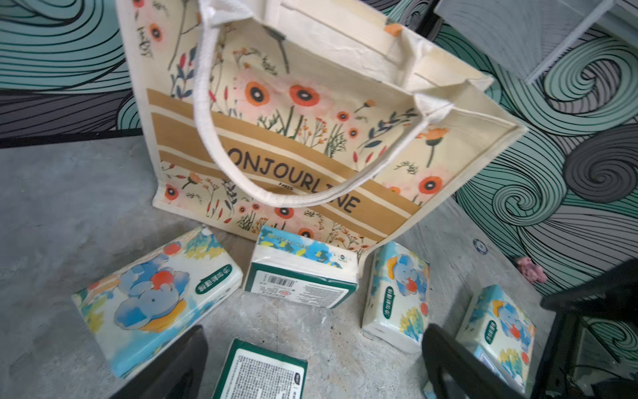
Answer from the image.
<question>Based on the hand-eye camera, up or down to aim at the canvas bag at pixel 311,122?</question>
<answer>up</answer>
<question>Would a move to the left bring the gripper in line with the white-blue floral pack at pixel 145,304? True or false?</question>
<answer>true</answer>
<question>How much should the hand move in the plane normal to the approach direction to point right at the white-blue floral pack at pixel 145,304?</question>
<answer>left 17.7 cm, down 10.4 cm</answer>
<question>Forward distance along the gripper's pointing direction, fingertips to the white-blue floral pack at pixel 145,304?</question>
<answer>10.1 cm</answer>
